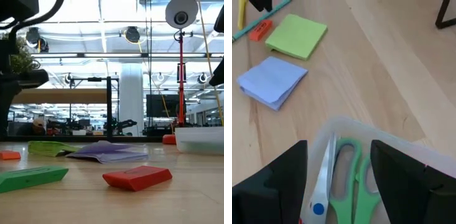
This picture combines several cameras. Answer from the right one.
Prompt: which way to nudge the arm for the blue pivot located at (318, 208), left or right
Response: Left

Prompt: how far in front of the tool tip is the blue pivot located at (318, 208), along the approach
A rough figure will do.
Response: Roughly 5cm

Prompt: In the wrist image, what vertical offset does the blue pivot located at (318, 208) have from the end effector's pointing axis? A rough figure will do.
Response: 10cm down

